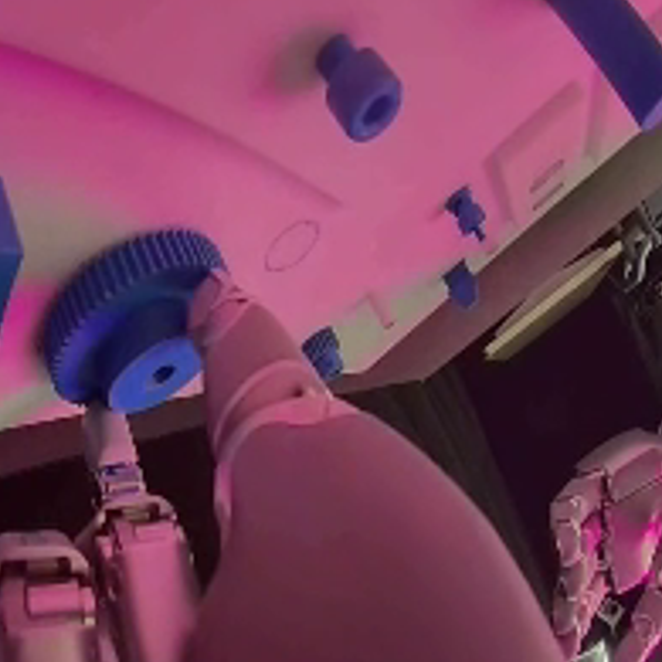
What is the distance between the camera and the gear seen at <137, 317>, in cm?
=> That's 11.8 centimeters.
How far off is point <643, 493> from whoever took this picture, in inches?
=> The depth is 10.9 inches.
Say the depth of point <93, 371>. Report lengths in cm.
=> Maybe 12.1 centimeters.
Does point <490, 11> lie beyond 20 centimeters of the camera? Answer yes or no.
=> no
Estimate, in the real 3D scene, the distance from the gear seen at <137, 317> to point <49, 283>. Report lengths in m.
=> Estimated: 0.025 meters.
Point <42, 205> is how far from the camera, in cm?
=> Maybe 8.8 centimeters.
